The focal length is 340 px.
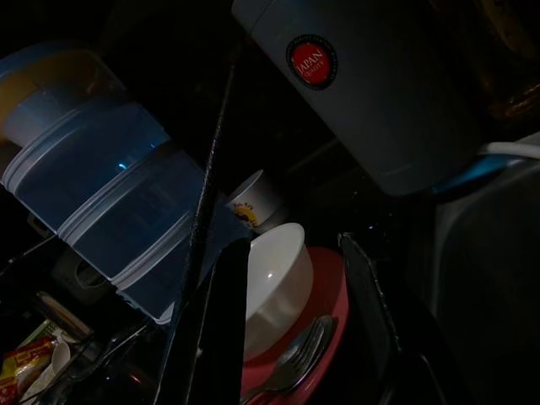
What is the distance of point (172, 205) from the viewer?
51.1cm

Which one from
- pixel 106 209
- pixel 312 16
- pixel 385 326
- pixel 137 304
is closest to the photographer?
pixel 385 326

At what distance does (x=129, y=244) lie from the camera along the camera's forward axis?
50.2 centimetres

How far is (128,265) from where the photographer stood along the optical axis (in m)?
0.507

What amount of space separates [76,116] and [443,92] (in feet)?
1.443

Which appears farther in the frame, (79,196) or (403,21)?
(79,196)

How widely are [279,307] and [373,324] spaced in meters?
0.175

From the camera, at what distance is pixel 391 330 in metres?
0.069

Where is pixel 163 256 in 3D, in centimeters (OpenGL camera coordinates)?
(-14.8, -8.7, -47.4)

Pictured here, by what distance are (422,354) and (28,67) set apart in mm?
533

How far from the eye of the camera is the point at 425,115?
0.924 ft

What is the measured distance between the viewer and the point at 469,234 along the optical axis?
292 mm

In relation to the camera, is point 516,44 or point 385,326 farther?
point 516,44

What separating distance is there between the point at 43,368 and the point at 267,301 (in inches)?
35.69

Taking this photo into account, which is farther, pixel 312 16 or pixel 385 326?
pixel 312 16

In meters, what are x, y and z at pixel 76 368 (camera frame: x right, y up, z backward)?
(-0.360, -0.327, -0.631)

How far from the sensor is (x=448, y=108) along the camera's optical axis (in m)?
0.284

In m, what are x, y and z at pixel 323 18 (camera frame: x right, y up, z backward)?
(0.041, 0.134, -0.262)

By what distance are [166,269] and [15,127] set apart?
27.1 centimetres

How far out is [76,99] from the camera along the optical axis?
0.464 meters

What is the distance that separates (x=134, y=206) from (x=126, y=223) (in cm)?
2.8

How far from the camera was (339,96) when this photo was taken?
0.962 feet

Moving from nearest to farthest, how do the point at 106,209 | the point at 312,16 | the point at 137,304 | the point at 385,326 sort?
the point at 385,326, the point at 312,16, the point at 106,209, the point at 137,304
